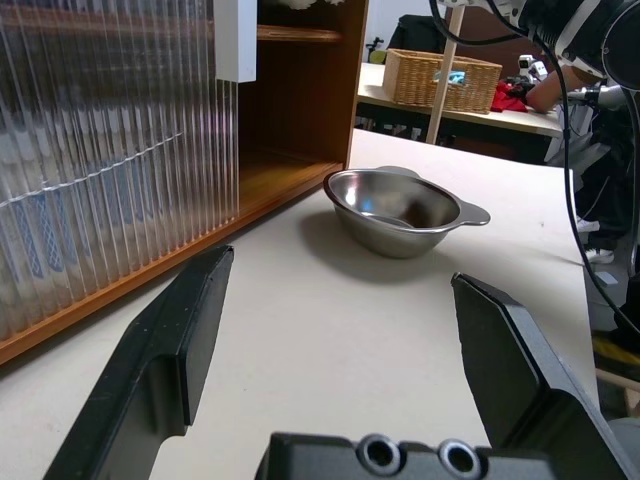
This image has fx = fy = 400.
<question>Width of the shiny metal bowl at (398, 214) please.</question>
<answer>0.124 meters</answer>
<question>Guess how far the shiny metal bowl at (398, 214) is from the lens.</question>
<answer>0.415 meters</answer>
